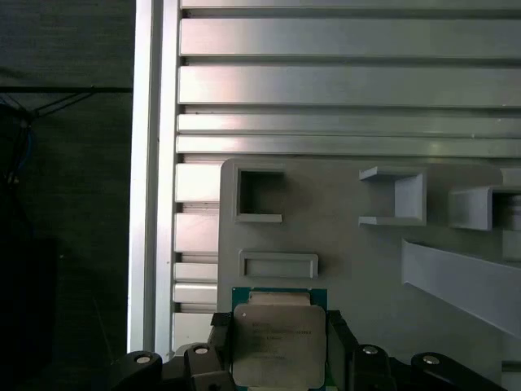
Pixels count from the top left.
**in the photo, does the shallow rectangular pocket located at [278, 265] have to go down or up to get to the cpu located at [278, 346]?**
Down

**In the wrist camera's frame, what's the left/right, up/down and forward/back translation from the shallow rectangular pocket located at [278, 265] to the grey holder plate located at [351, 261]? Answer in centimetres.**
Right 5.6 cm, up 0.2 cm, forward 0.6 cm

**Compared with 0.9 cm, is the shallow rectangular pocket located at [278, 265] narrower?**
No

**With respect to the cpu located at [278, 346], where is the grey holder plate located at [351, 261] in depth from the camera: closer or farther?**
Farther

